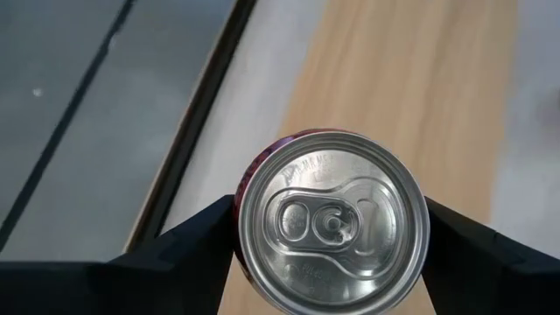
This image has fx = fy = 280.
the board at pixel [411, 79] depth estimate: 27.6 cm
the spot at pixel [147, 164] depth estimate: 128.2 cm
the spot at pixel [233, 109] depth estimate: 34.9 cm
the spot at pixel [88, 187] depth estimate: 128.9 cm
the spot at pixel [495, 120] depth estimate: 25.1 cm
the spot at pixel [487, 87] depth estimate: 26.2 cm
